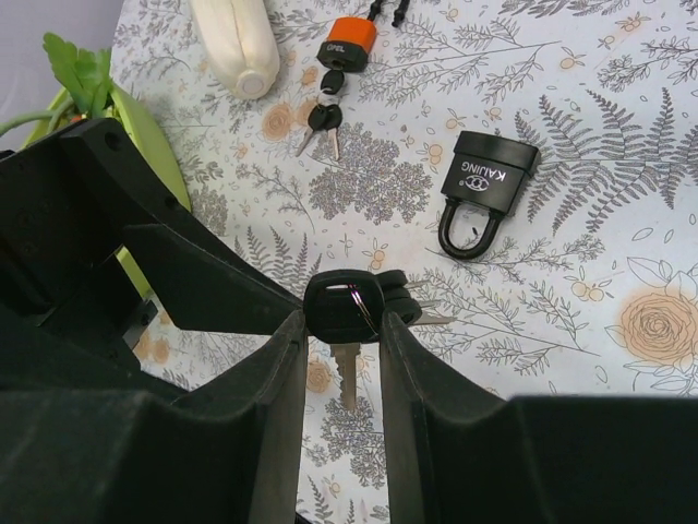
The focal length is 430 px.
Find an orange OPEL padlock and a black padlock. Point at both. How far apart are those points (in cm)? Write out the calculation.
Orange OPEL padlock: at (347, 46), depth ≈ 37.4 cm
Black padlock: at (491, 171), depth ≈ 29.2 cm
Gap in the image plane ≈ 16.2 cm
Depth gap = 37.4 - 29.2 = 8.2 cm
Distance = √(gap in the image plane² + depth gap²) = √(16.2² + 8.2²) = 18.2 cm
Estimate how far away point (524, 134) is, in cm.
30.9
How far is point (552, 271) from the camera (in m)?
0.29
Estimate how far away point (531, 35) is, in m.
0.32
